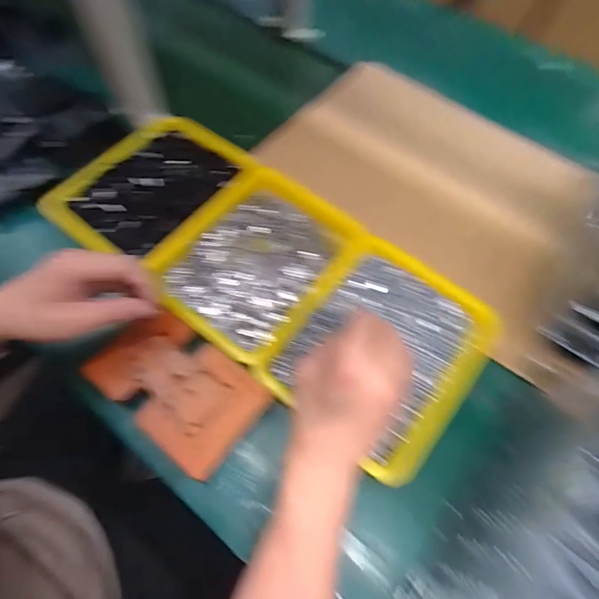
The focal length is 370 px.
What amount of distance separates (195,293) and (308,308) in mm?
130

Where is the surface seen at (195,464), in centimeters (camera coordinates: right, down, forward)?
(-9.3, 14.7, 33.2)

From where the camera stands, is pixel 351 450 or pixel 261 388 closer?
pixel 351 450

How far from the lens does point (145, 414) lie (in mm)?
353

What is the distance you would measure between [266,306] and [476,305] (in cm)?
23.1

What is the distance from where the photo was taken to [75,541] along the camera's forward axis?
40.1 cm

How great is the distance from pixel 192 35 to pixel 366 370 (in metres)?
0.86

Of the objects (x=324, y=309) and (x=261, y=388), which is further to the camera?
(x=324, y=309)

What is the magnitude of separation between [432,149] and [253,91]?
0.55m

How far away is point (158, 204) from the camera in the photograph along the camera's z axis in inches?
18.54

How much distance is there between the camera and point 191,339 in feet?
1.29

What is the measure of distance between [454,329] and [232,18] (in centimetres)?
73.3

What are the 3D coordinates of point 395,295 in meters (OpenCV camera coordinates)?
(0.108, -0.004, 0.417)

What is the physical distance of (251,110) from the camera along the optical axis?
105.9 centimetres

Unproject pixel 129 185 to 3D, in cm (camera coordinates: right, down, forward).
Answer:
(-21.8, -14.7, 47.7)

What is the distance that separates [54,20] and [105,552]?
30.10 inches

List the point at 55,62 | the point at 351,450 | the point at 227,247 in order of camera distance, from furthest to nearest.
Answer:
1. the point at 55,62
2. the point at 227,247
3. the point at 351,450

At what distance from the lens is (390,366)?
0.30 meters

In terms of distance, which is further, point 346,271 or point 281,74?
point 281,74

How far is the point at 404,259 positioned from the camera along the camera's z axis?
433mm

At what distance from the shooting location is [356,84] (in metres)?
0.57

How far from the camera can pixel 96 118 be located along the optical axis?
513 mm

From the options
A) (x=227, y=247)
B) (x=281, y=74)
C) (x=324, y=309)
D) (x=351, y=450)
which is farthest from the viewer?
(x=281, y=74)
